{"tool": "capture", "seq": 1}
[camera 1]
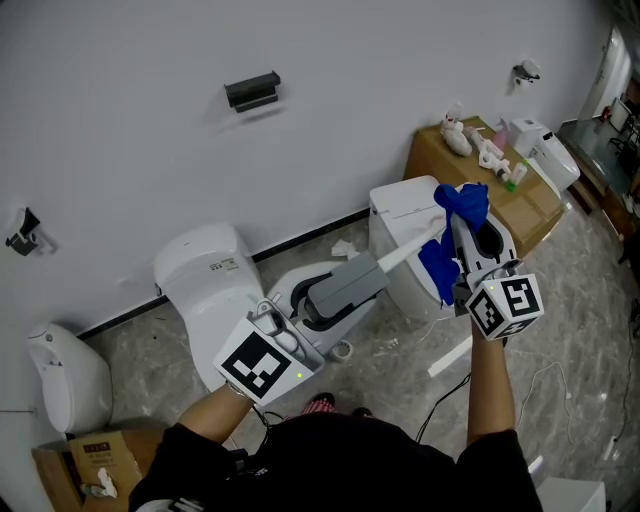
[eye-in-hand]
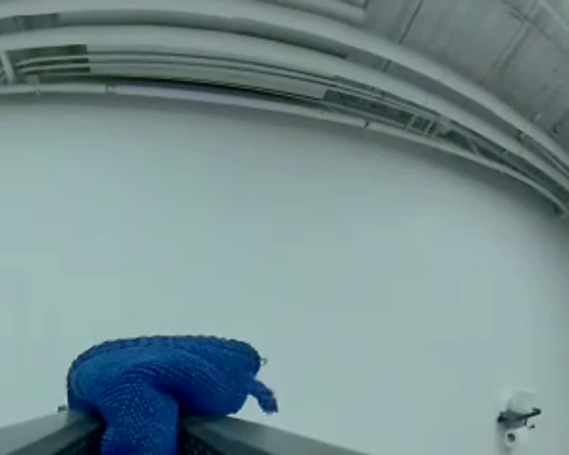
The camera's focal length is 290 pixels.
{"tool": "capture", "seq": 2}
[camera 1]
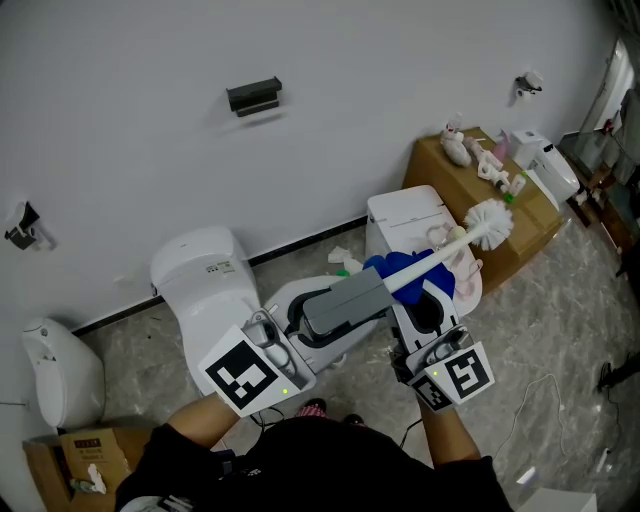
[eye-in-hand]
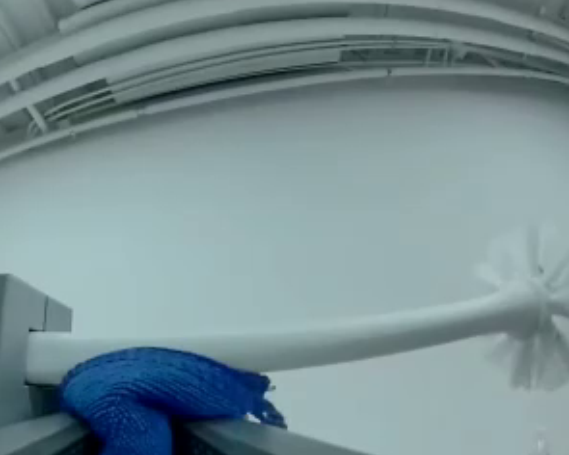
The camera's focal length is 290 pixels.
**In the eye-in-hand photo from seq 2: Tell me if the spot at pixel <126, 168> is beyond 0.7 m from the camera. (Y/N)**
Y

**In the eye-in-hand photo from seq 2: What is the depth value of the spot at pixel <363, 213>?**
1.21 m

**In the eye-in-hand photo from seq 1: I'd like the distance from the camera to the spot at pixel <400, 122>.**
1.95 m

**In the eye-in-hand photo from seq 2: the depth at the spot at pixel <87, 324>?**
0.81 m

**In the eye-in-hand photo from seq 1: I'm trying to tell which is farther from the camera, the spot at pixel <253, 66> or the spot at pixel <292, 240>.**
the spot at pixel <253, 66>

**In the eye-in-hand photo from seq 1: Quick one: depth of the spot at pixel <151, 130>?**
1.25 m

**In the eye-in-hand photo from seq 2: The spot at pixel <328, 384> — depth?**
0.83 m

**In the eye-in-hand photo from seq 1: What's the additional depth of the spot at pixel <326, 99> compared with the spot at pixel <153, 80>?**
0.35 m

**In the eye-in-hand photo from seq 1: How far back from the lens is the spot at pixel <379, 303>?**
1.19 m

